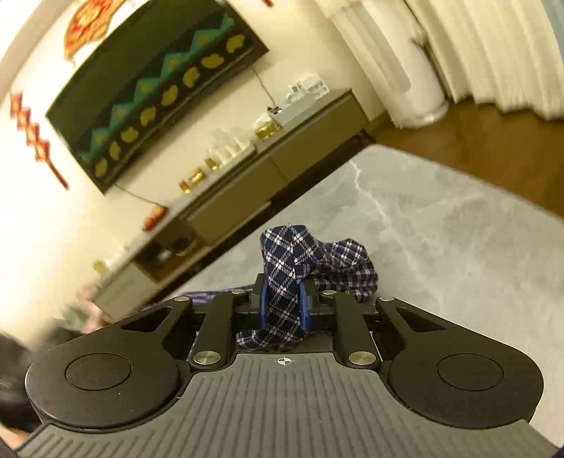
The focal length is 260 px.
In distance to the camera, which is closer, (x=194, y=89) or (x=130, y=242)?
(x=194, y=89)

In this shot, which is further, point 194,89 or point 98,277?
point 98,277

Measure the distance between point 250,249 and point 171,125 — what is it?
1.223m

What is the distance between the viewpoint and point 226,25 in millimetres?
1111

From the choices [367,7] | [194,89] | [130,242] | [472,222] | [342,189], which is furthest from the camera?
[130,242]

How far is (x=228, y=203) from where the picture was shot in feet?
4.401

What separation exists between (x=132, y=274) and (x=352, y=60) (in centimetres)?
192.4

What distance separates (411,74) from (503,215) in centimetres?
127.2

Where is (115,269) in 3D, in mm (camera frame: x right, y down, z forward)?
(-1155, 285, 1489)

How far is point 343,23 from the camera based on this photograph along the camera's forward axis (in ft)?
3.405

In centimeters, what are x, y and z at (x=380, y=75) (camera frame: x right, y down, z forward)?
(50.5, -82.8, 120.8)

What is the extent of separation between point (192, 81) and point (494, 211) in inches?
57.94

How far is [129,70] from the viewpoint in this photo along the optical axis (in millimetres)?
1094

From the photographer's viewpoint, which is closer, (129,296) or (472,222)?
(472,222)

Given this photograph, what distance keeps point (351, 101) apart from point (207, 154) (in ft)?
2.930

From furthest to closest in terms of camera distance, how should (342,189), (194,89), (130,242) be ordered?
(130,242)
(194,89)
(342,189)

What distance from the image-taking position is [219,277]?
1.501 feet

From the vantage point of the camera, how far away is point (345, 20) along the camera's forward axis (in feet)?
3.312

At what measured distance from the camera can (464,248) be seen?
0.729ft

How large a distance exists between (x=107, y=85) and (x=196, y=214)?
3.166 ft

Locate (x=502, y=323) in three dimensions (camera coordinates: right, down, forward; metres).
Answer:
(0.172, 0.077, 0.148)

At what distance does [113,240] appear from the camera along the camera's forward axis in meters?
1.624

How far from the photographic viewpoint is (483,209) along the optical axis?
0.777 feet
